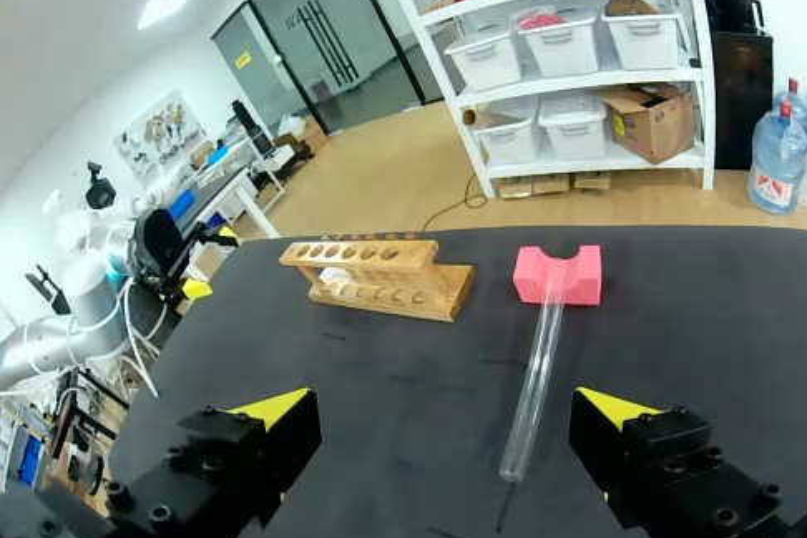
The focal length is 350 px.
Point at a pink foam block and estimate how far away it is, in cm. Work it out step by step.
Pixel: (583, 269)
Opposite edges: (513, 275), (600, 275)
Span in the image = 600 - 513 = 87 px
True span: about 8.1 cm
Distance = focal length * true span / span in the image = 350 * 8.1 / 87 = 32.6 cm
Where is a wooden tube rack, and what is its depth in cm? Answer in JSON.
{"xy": [405, 269], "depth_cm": 32.0}
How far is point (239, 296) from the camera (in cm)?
58.8
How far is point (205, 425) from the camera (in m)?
0.062
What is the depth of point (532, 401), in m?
0.268
